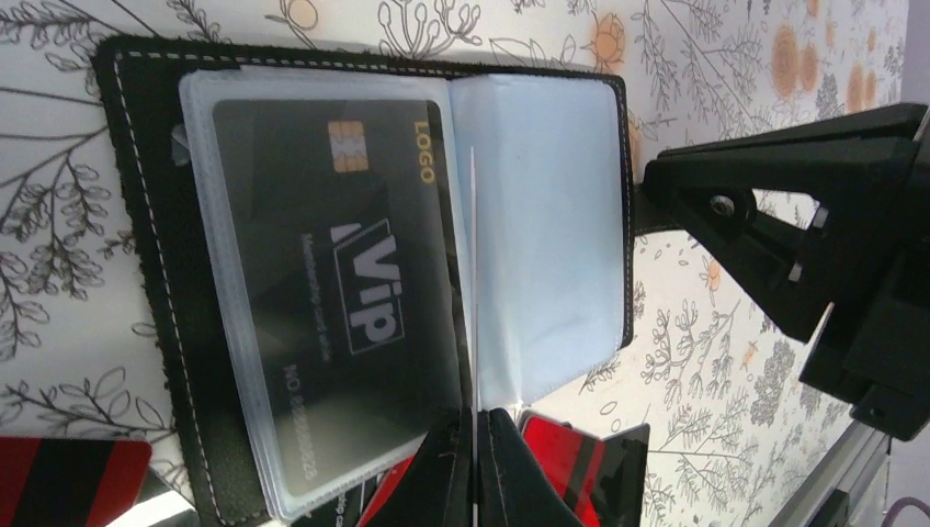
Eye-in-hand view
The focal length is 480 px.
[request] If a hook dragged the card holder located at (140, 65) horizontally until it reached the nearer side edge of the picture, would it move right or left?
[reply] Left.
[request] Right or left: which direction should I push the card holder located at (140, 65) to widen its gap from the photo's centre line?
[reply] Left.
